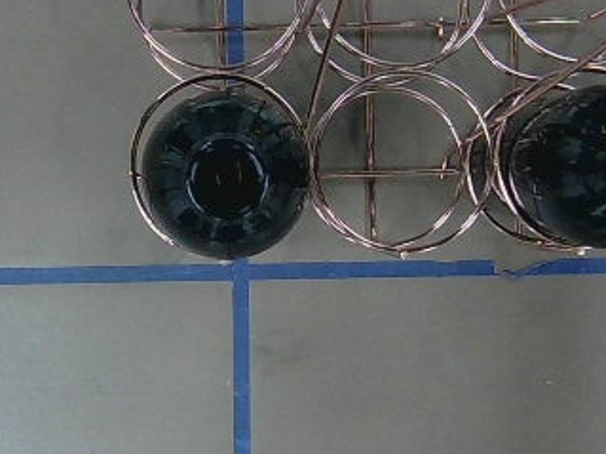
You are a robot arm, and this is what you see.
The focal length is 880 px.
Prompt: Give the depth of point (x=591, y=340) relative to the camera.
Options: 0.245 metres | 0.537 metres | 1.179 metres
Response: 0.537 metres

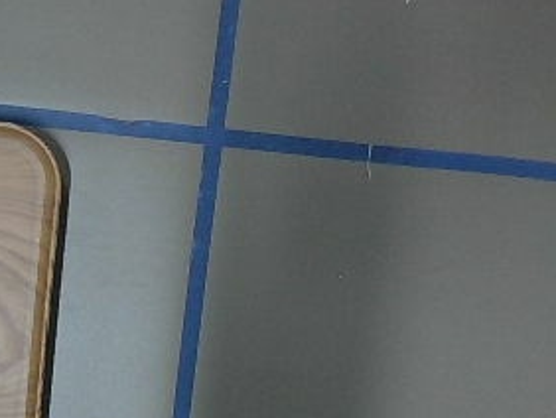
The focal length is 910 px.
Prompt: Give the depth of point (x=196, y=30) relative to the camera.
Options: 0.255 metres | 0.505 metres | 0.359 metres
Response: 0.505 metres

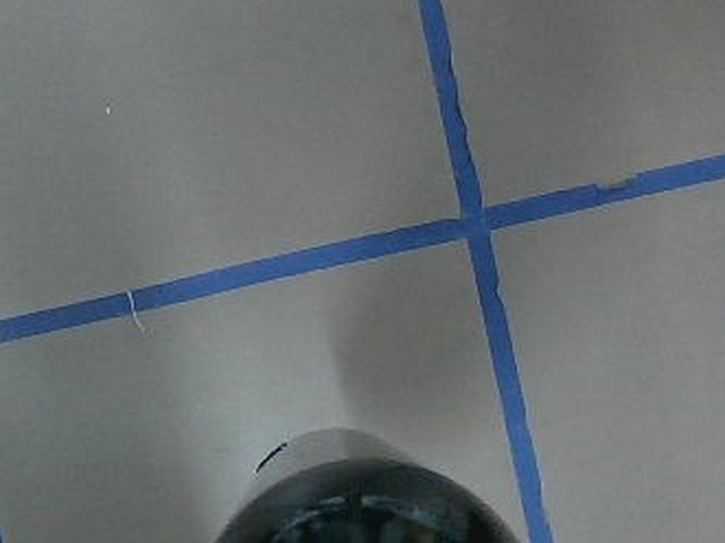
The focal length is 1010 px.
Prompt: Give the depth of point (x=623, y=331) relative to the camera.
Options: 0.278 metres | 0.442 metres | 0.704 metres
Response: 0.442 metres

